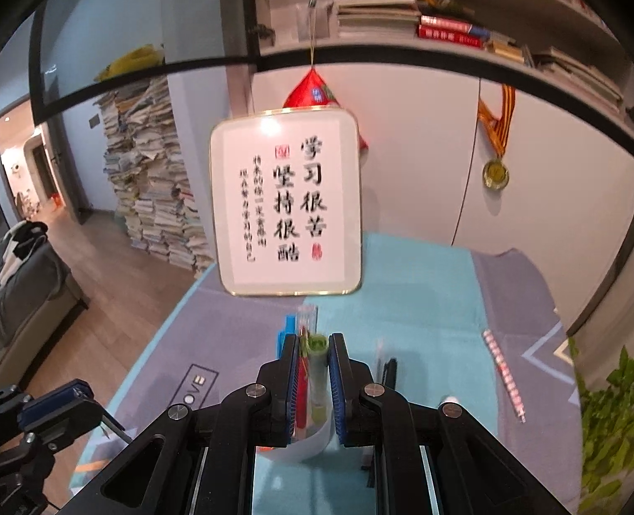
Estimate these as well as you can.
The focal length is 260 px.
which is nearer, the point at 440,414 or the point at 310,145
the point at 440,414

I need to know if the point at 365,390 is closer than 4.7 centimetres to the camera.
nope

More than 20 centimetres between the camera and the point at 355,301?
yep

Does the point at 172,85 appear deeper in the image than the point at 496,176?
yep

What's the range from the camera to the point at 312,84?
43.3 centimetres

